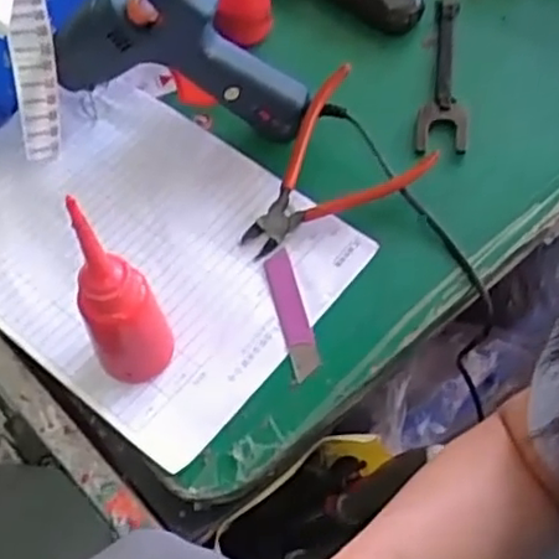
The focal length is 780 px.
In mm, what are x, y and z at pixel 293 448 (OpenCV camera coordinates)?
(9, 106, 485)

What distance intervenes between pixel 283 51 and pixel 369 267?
0.690 ft

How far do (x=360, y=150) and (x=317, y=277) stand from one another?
115 mm

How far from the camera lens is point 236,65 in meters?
0.54

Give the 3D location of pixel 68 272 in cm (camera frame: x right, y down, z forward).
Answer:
(-14.8, -0.5, 55.0)

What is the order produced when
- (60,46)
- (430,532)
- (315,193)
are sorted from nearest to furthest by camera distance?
(430,532) < (60,46) < (315,193)

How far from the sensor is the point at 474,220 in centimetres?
55.3

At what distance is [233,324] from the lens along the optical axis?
52.5 cm

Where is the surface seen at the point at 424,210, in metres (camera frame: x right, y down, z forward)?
(0.103, -0.049, 0.551)

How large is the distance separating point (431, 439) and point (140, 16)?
502 mm

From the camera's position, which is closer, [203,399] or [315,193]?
[203,399]

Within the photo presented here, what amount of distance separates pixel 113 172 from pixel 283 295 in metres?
0.17

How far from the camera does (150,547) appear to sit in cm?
25.4

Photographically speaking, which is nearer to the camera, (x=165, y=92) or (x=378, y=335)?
(x=378, y=335)

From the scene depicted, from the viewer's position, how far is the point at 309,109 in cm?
55.4

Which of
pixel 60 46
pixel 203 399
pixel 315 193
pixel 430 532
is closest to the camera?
pixel 430 532

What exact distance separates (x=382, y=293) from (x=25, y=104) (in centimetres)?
29.1

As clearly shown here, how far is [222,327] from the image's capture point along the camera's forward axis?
525 mm

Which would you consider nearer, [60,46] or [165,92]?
[60,46]

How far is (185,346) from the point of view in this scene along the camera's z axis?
517 mm

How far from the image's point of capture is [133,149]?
1.963 ft

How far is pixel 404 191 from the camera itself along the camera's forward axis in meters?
0.55

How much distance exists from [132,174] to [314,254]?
15.2cm
